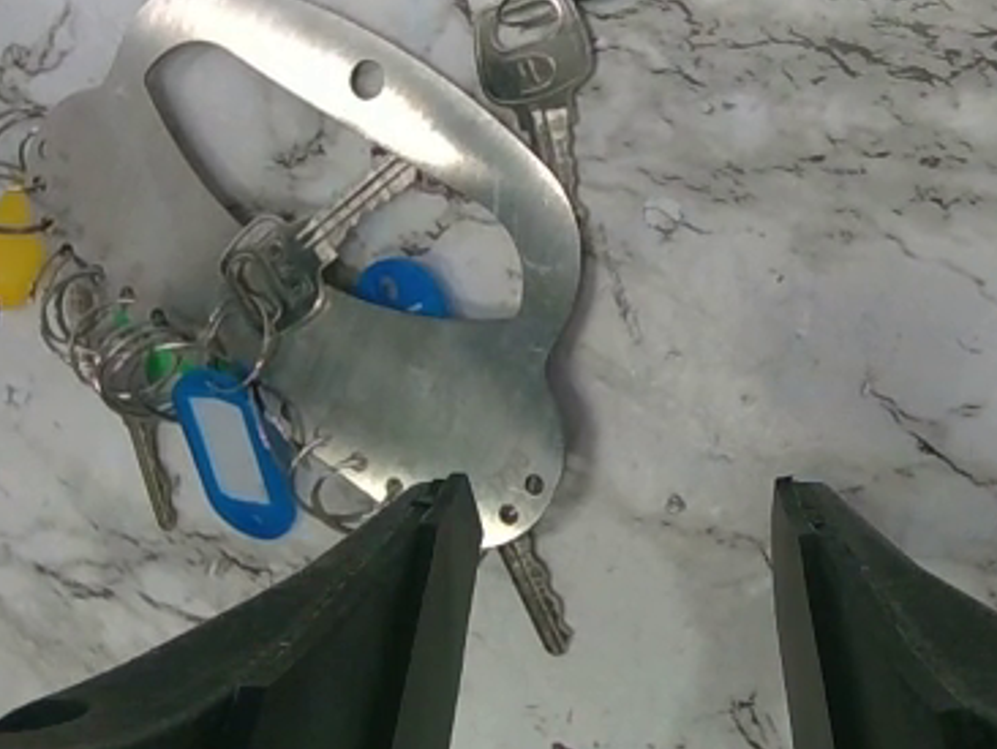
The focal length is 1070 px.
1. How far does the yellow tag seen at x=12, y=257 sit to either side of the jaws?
left by 15.8 cm
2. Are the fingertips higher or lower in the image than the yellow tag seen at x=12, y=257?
lower
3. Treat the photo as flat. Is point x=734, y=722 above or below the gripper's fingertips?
below
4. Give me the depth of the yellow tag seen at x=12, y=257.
about 26.9 cm
